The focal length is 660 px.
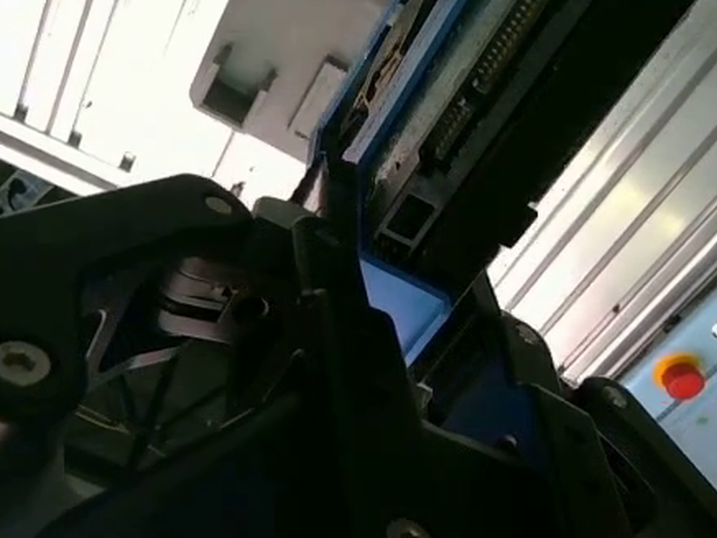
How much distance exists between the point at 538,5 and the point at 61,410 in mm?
94

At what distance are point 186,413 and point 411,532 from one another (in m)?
1.453

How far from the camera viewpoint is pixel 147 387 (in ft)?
4.945

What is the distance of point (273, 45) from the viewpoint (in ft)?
1.393

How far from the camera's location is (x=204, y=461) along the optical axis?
0.231 ft

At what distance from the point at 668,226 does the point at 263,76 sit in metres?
0.324

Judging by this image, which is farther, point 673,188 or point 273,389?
point 673,188

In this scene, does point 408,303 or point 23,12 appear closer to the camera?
point 408,303

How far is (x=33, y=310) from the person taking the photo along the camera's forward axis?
0.239 feet

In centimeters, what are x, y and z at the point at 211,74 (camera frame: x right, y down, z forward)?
(-9.1, -12.0, 40.2)

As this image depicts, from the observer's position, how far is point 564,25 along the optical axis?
10.7cm

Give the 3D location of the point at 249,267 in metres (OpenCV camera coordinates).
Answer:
(-0.018, 0.000, 0.110)

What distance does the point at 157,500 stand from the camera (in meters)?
0.064

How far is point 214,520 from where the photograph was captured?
6.5cm

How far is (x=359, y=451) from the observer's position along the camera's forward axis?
0.072m

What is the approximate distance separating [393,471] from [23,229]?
56 millimetres

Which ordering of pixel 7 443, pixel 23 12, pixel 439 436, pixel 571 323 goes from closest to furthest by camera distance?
1. pixel 7 443
2. pixel 439 436
3. pixel 23 12
4. pixel 571 323

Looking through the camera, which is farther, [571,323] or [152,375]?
[152,375]

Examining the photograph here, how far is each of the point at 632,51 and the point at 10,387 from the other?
0.333 ft

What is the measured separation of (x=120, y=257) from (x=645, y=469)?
0.290ft

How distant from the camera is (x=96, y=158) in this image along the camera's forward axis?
478 millimetres

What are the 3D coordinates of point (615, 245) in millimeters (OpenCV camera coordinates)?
(201, -18, 512)

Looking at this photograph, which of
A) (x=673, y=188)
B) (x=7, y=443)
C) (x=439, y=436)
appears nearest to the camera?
(x=7, y=443)
